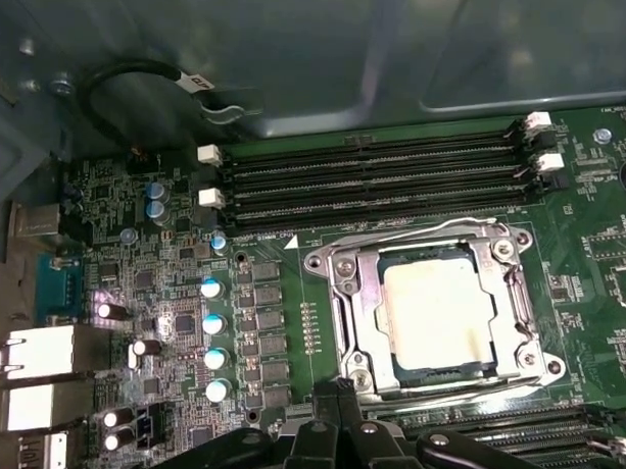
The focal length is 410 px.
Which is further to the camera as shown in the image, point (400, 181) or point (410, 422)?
point (400, 181)

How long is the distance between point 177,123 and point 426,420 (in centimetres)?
16.2

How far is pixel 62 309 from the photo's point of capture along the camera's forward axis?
0.547ft

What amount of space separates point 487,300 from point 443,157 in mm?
69

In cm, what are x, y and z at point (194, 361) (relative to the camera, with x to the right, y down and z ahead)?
(-4.9, 5.3, 16.7)

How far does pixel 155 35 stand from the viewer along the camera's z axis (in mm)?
133

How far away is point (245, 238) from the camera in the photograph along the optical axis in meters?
0.18

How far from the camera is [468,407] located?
16.2cm

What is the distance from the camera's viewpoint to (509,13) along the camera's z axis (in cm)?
13.9

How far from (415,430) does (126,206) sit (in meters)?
0.16

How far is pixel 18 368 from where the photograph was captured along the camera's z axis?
0.14 meters

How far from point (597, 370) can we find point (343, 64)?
6.43 inches

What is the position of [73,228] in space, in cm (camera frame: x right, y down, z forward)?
(-10.0, -0.2, 16.7)

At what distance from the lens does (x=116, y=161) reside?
0.19m

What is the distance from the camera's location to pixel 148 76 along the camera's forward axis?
5.75 inches

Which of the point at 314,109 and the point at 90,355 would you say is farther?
the point at 314,109
